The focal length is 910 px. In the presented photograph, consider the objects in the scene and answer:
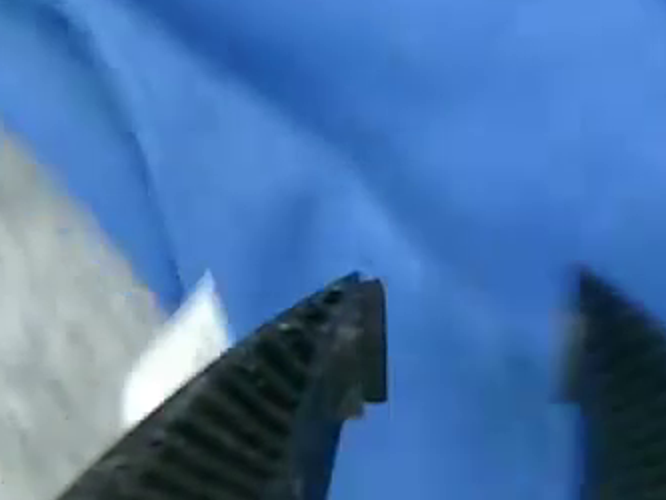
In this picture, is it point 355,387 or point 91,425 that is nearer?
point 355,387

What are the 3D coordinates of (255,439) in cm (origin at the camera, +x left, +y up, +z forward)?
(0.8, -2.0, 10.1)

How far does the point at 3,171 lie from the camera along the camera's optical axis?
177 mm

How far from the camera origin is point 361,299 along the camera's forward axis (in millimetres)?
126

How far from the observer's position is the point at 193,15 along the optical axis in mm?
167

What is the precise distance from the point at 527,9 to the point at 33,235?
10.2 cm

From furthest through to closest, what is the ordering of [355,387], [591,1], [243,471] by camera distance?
[591,1] → [355,387] → [243,471]

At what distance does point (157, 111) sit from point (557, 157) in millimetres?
76

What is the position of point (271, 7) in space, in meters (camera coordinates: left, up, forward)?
(0.011, 0.044, 0.164)

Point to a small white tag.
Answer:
[183,347]

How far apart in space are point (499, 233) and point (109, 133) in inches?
3.01

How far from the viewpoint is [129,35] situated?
0.167 m

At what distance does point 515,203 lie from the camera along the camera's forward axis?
174 millimetres

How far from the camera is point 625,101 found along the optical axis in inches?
6.61

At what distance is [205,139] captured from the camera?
0.570 ft

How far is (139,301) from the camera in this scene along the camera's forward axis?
0.187 metres

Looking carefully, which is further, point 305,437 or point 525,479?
point 525,479

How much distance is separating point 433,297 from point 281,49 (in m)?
0.056
